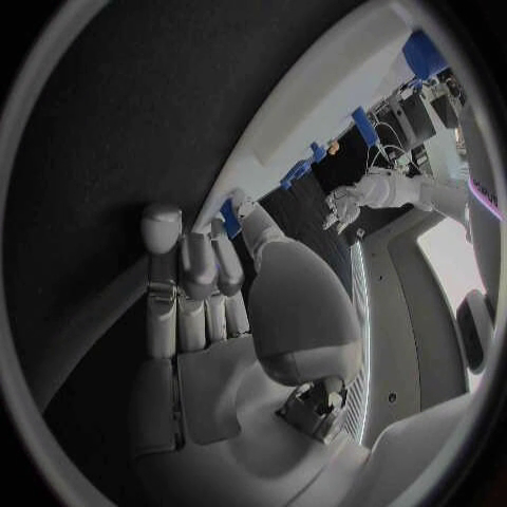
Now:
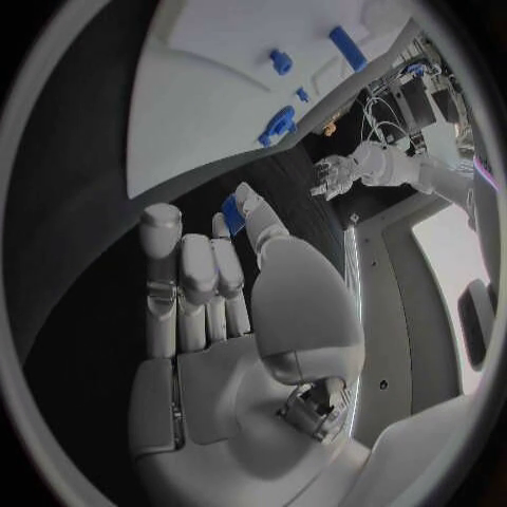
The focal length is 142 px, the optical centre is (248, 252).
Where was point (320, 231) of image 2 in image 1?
[327, 249]
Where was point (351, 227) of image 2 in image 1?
[357, 242]
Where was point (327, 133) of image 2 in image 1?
[332, 152]
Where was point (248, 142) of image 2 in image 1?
[272, 187]
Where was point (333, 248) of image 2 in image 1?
[340, 265]
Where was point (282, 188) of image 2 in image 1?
[290, 209]
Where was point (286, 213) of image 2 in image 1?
[295, 234]
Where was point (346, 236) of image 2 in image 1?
[353, 251]
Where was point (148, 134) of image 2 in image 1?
[219, 206]
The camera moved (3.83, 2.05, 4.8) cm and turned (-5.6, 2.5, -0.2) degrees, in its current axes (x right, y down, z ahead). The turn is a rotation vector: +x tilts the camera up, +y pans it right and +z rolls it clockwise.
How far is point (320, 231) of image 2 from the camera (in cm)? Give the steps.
In image 1: (327, 249)
Lens distortion: too large to triangulate
Depth by eye ≈ 163.2 cm
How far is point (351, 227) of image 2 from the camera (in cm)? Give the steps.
In image 1: (357, 242)
Lens distortion: too large to triangulate
Depth by eye ≈ 250.2 cm
